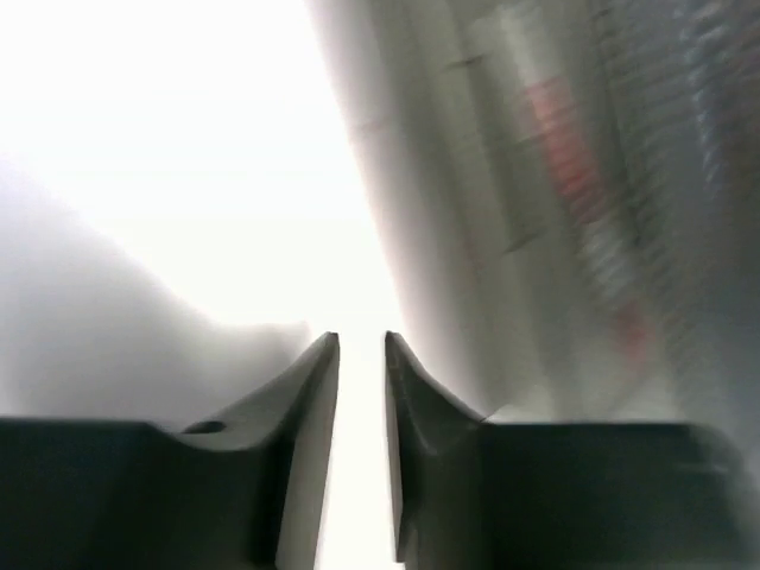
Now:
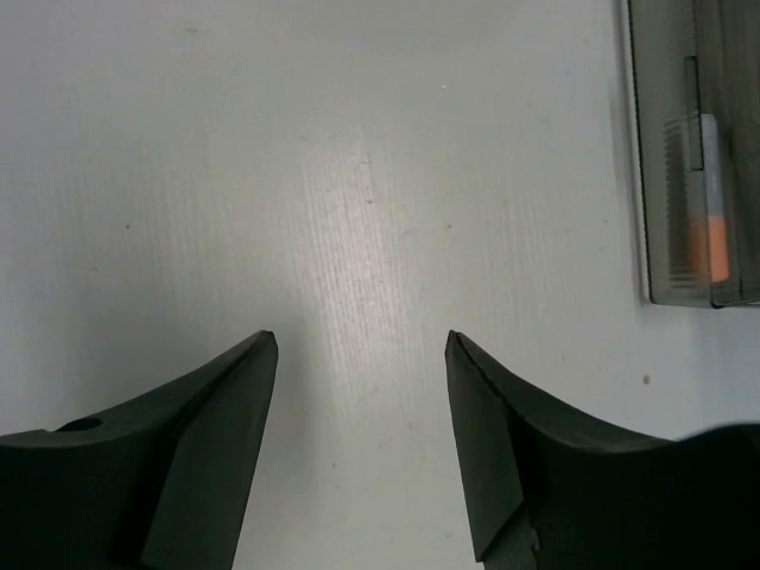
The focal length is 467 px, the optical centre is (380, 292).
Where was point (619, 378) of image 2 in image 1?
out of view
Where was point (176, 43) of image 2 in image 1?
out of view
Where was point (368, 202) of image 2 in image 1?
out of view
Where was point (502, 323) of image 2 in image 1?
out of view
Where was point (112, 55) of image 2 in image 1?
out of view
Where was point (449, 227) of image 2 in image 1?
out of view
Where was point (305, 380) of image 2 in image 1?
out of view
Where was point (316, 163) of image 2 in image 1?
out of view
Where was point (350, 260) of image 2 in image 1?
out of view
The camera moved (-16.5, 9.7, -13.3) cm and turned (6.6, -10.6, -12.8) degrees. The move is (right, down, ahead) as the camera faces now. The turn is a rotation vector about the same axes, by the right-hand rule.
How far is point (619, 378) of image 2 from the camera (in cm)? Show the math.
Same point in image 1: out of view, so can't triangulate
Depth by eye ≈ 33.0 cm
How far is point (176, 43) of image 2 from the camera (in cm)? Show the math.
Same point in image 1: out of view, so can't triangulate
Depth by eye ≈ 25.9 cm
